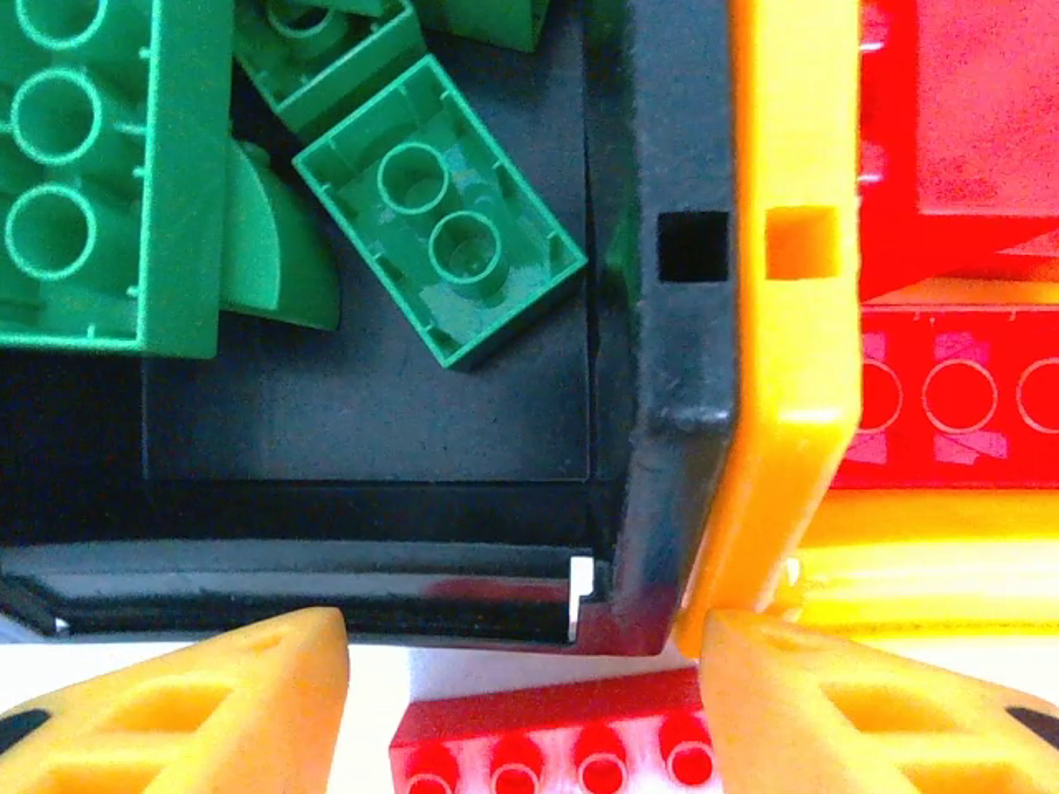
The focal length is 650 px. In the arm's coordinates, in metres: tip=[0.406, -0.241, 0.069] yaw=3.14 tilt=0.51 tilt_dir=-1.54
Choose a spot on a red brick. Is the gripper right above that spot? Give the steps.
Red brick: at (555, 746)
Where the gripper would land: (526, 631)
Gap right in the picture ~ 0.005 m
Gap up in the picture ~ -0.029 m
Picture right, in the arm's axes = (cos(yaw), sin(yaw)) = (cos(3.14), sin(3.14)) = (-1.000, 0.002)
Picture up, in the arm's axes = (-sin(yaw), cos(yaw)) = (-0.002, -1.000)
Move = gap right * picture right + gap up * picture up = 0.005 * (-1.000, 0.002) + (-0.029) * (-0.002, -1.000) = (-0.005, 0.029) m
Goal = tip + move = (0.406, -0.241) + (-0.005, 0.029) = (0.401, -0.212) m
Distance to move = sqrt((-0.005)**2 + 0.029**2) = 0.029 m
Lined up (within 0.02 m)? 0.029 >= 0.02, so no
